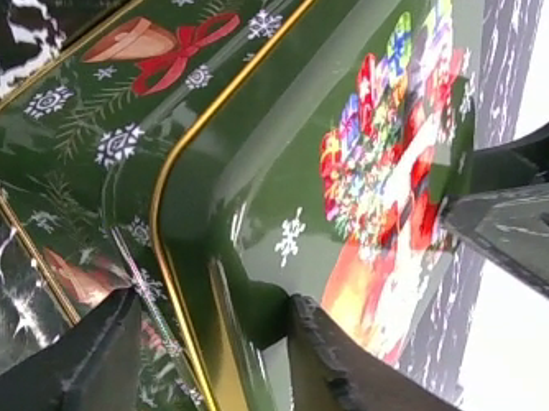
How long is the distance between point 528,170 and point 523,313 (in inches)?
18.01

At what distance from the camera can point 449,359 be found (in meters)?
0.685

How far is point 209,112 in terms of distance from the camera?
0.125 m

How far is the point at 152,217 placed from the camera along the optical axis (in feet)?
0.374

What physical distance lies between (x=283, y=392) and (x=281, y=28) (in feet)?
0.277

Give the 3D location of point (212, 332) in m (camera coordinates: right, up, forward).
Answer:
(-0.013, -0.026, 0.128)

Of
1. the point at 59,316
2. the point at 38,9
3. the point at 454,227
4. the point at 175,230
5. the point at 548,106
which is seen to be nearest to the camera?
the point at 175,230

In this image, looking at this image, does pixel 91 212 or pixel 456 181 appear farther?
pixel 456 181

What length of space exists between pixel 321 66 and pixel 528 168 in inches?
9.13

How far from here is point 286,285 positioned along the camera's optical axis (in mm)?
142

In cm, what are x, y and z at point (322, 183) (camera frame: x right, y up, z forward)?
(1.1, 0.5, 14.7)

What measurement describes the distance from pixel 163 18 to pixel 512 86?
19.90 inches

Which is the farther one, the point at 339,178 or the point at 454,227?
the point at 454,227

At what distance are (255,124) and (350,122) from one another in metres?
0.039

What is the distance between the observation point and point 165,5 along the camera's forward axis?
6.46 inches

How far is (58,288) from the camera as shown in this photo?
15.9 cm

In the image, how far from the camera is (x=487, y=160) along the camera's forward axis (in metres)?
0.333

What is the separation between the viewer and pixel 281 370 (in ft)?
0.492

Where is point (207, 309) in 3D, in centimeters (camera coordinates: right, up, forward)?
(-1.3, -2.0, 12.3)

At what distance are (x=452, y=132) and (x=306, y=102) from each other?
12.5cm

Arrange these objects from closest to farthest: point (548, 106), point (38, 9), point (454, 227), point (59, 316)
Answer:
point (38, 9) < point (59, 316) < point (454, 227) < point (548, 106)

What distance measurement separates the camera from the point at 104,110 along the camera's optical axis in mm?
131

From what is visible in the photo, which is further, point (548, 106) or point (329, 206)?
point (548, 106)
